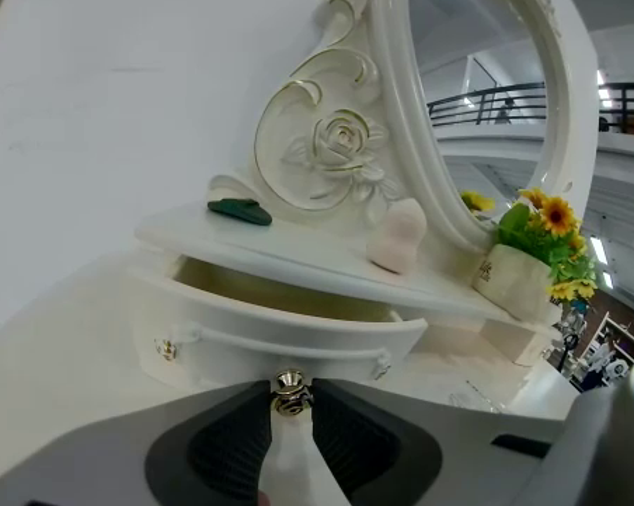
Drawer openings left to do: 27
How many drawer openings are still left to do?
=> There are 27 drawer openings left to do.
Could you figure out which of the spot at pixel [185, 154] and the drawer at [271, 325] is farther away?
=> the spot at pixel [185, 154]
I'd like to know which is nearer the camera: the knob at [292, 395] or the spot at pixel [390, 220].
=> the knob at [292, 395]
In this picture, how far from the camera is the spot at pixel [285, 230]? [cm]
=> 17.7 centimeters
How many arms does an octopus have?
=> An octopus has eight arms.
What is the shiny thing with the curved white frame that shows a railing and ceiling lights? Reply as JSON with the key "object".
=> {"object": "mirror"}
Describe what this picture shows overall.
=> A gripper with two dark fingers is at the front of an ornate white dressing table with a drawer pulled open. On the shelf above are a dark green item, a pale pink item and a pot of yellow and orange flowers, next to a mirror. A railing and ceiling lights can be seen in the reflection and in the room beyond.
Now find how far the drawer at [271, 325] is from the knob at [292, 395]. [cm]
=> 4.3 centimeters
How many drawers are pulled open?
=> One drawer is pulled open.
